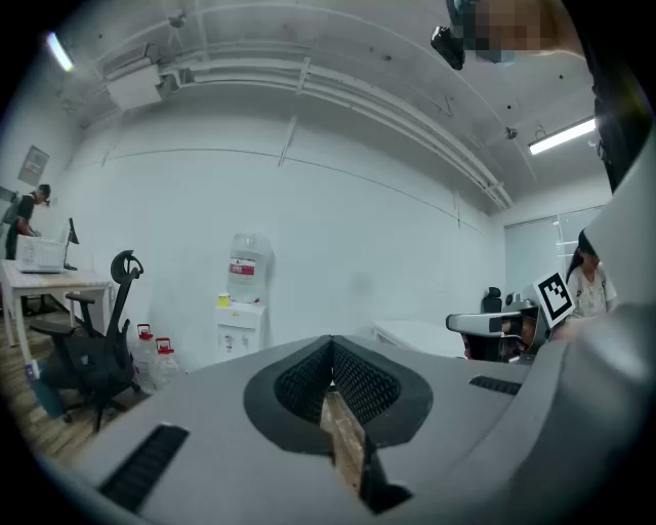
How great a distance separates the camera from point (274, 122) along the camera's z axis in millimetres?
1249

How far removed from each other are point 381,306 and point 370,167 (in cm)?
145.9

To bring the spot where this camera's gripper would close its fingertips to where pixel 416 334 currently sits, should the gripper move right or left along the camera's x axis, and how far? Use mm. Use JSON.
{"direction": "right", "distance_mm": 643}

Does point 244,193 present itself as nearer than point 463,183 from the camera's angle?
Yes

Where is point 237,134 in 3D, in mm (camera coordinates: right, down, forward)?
(-900, -1260, 1149)

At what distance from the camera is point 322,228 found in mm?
1320

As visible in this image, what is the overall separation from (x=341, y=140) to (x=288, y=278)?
5.072 ft

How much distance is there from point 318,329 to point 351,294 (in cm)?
41.6

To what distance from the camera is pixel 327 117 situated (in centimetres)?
141.9

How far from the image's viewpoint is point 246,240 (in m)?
0.935

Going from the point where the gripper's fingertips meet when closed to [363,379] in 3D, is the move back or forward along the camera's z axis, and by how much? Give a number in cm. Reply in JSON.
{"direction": "back", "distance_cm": 4.3}

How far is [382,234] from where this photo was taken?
1.474m

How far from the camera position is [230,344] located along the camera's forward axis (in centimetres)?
83.5

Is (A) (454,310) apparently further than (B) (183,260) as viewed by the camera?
Yes

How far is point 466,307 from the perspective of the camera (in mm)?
1823

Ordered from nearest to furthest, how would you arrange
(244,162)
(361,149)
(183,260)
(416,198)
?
(183,260), (244,162), (361,149), (416,198)

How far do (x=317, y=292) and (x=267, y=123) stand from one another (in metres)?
1.784

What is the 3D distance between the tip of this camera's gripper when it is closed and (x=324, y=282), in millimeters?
1189

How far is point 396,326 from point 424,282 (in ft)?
2.361

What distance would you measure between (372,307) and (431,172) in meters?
2.014

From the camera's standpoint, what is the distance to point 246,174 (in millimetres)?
1174

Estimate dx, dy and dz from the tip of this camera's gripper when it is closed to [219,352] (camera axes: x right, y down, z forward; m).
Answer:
(-0.709, 0.538, 0.689)

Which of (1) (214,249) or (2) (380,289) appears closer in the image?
(1) (214,249)

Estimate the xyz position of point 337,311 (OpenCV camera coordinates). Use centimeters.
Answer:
(8.5, 43.4, 130.5)

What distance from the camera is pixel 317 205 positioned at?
1.323 metres

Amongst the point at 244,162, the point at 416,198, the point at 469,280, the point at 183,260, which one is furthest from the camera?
the point at 469,280

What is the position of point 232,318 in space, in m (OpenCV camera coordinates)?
(-0.583, 0.348, 0.824)
